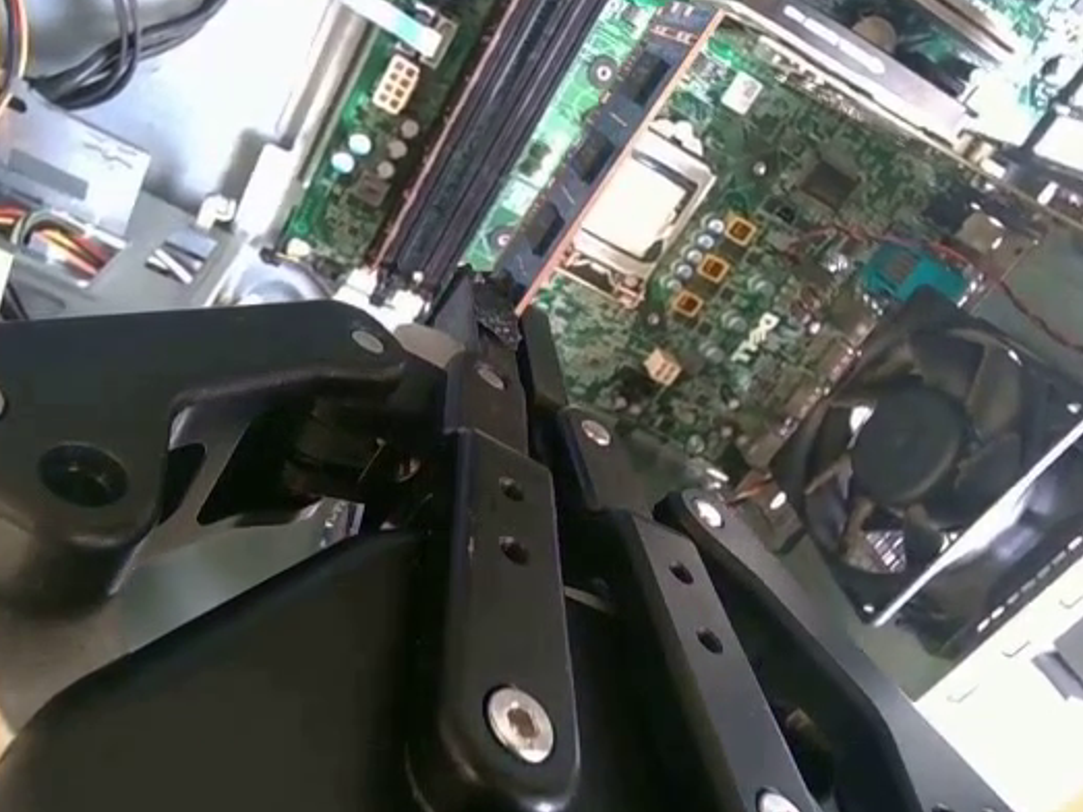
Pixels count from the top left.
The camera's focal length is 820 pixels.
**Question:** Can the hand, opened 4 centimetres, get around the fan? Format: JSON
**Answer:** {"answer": false}

